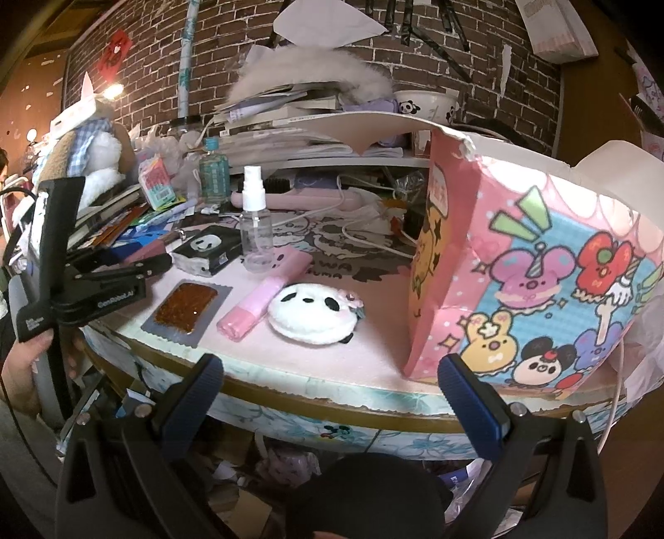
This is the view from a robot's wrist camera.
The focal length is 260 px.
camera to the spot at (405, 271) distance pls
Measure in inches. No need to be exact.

Approximately 10 inches

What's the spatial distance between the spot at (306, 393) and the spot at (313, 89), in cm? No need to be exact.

Approximately 49 centimetres

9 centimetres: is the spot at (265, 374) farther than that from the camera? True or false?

True

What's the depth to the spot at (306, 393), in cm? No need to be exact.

Approximately 14 centimetres

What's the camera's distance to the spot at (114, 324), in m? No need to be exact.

Approximately 0.16 metres

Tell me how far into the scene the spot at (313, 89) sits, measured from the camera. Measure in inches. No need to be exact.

Approximately 15 inches

